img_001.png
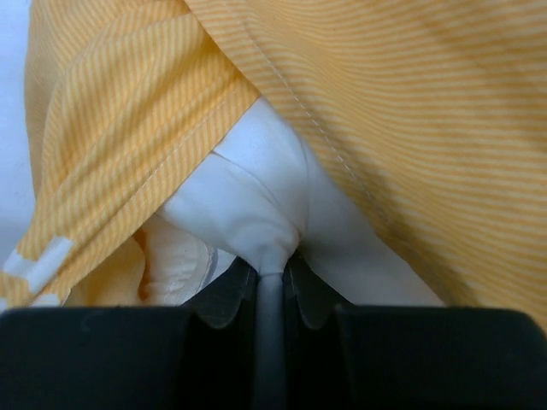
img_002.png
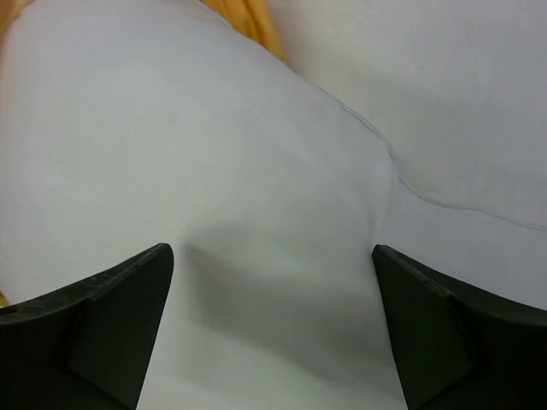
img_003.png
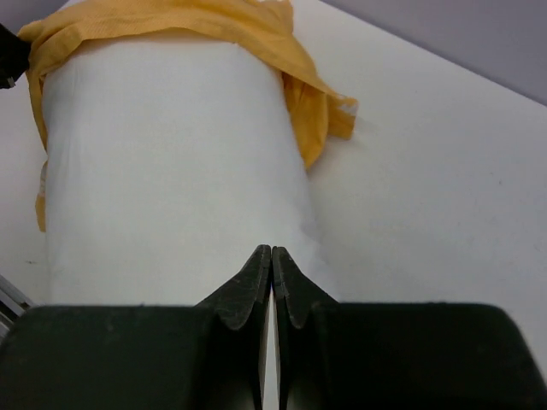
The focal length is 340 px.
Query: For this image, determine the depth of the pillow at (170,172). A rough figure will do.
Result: 32 cm
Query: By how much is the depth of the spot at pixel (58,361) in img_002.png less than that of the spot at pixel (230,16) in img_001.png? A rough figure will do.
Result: 3 cm
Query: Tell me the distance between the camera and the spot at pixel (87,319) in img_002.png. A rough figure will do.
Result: 8 cm
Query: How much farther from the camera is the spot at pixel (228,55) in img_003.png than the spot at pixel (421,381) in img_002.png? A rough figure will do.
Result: 27 cm
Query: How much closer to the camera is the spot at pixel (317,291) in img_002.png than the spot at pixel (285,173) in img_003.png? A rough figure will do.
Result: 19 cm
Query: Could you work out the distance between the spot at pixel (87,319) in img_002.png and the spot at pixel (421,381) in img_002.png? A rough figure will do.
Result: 9 cm
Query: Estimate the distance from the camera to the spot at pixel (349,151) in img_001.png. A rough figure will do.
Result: 10 cm
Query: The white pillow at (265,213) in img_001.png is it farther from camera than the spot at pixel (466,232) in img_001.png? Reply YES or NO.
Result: YES
